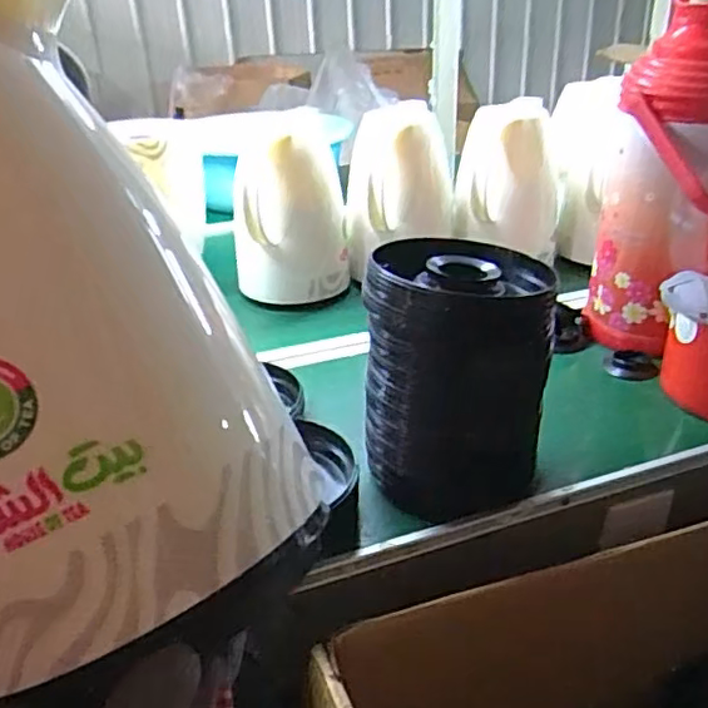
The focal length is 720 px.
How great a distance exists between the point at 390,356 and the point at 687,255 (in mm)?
429

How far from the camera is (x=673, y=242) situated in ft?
2.700

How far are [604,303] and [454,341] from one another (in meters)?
0.397

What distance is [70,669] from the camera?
220 mm

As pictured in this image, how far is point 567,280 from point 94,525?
3.257 feet

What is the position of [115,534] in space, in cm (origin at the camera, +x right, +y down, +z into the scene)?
(-7.4, 5.6, 22.4)

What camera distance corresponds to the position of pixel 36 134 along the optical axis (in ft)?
0.885

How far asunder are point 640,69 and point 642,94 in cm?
4.3

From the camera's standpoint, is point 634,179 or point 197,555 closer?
point 197,555

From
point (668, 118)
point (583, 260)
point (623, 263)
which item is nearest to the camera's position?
point (668, 118)

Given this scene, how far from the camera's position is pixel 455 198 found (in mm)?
1079

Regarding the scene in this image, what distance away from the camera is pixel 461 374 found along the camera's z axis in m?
0.587

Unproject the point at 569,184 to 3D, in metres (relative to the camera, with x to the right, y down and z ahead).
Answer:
(0.361, -0.282, 1.216)

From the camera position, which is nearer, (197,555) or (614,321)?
(197,555)

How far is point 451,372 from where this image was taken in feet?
1.930

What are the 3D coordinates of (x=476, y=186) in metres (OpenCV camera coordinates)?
(0.179, -0.243, 1.062)

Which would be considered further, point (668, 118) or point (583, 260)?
point (583, 260)

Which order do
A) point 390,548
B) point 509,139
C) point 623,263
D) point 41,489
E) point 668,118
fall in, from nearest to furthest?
point 41,489 → point 390,548 → point 668,118 → point 623,263 → point 509,139

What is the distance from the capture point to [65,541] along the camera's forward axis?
8.64 inches

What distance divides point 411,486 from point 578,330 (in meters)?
0.413

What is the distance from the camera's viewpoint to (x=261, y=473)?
0.845ft

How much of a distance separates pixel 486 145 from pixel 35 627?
93.3 cm

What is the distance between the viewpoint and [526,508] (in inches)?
25.10
